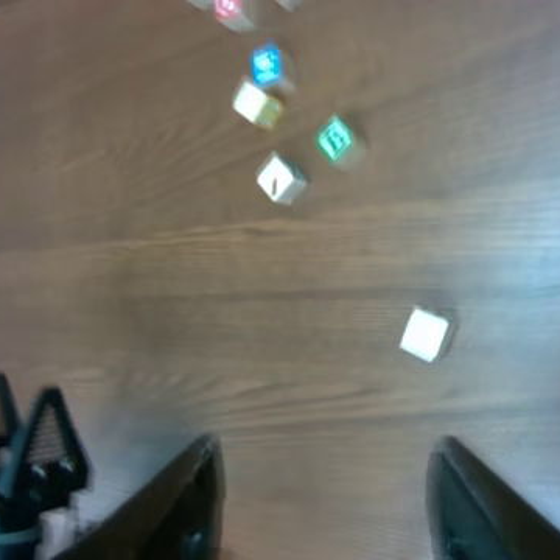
[request] Which way would a fan aimed from the cream hammer-marked cube at <430, 329> at the blue-printed cube at <271, 61> push the air, right or left as seen by the camera?
[reply] Left.
[request] To put the cream hammer-marked cube at <430, 329> on the opposite side of the block at <282, 179> in the camera's view, should it be moved right or left?
[reply] Left.
[request] In top-left-origin pixel coordinates, would checking whether the y of the block at <282, 179> is below the y of the cream hammer-marked cube at <430, 329> numerically return true?
[reply] Yes.
